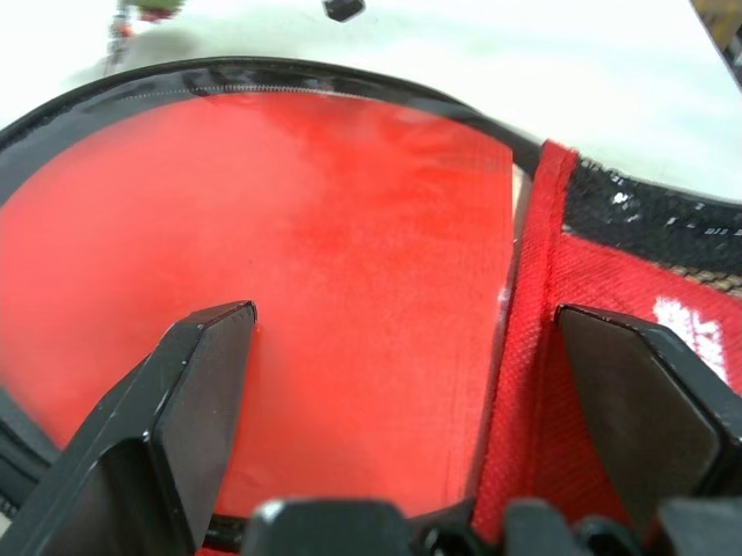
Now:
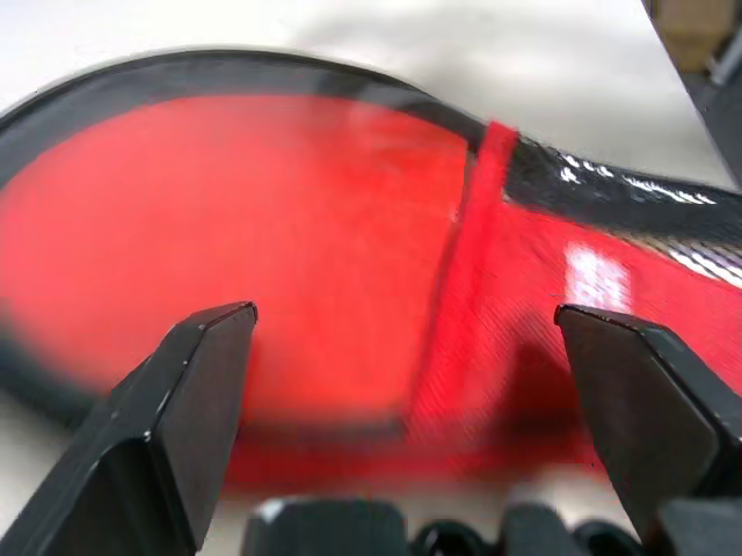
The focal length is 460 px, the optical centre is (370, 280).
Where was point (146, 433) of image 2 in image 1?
on the gripper
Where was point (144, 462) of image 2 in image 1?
on the gripper
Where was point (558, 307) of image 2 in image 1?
on the gripper
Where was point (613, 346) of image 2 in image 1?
on the gripper
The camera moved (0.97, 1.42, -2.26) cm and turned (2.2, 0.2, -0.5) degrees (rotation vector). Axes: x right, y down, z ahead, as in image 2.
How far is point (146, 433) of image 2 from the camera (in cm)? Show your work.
Match in image 1: it moves with the camera, so can't triangulate
Estimated depth ~ 5.7 cm
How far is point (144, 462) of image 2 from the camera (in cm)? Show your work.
Match in image 1: it moves with the camera, so can't triangulate
Estimated depth ~ 5.8 cm
